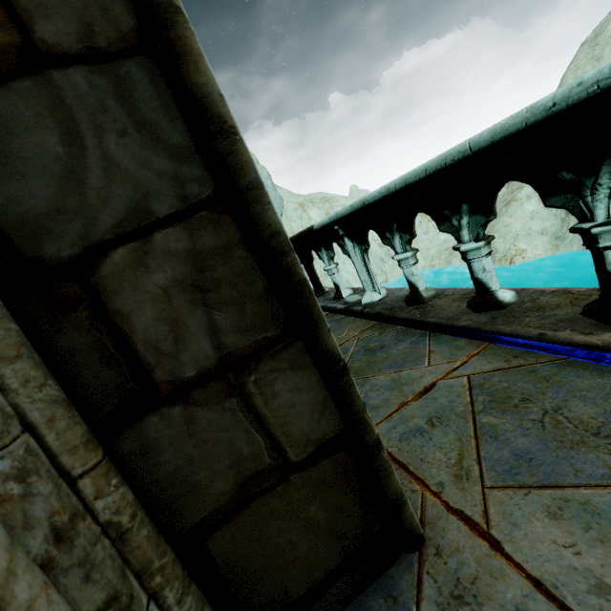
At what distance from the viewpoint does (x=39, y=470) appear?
59 cm

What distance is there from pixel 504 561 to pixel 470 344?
1590 mm

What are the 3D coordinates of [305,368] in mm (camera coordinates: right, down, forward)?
(-2, 211, 1033)

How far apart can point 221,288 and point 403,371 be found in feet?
6.36

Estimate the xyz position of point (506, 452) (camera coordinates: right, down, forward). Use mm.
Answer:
(943, 688, 1434)

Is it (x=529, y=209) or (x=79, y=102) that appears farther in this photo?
(x=529, y=209)

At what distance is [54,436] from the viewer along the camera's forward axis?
64 cm

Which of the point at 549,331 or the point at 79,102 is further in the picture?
the point at 549,331

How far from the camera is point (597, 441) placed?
1300 millimetres

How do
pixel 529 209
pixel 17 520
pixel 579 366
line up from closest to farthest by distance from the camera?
pixel 17 520 < pixel 579 366 < pixel 529 209

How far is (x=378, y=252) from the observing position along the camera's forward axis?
97.0 ft

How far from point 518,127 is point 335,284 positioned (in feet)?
11.9

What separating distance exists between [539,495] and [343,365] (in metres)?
0.97

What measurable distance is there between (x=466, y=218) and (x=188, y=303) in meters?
2.29

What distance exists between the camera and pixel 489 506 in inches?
49.1

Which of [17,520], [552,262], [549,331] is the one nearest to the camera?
[17,520]

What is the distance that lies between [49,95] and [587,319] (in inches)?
106

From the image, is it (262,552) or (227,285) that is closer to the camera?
(227,285)

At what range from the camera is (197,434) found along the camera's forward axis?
93 centimetres

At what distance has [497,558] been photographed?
3.53 feet

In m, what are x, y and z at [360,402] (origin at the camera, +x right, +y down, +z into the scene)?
(0.20, 0.35, 1.09)

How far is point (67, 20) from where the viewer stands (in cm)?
76

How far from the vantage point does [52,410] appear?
0.64m
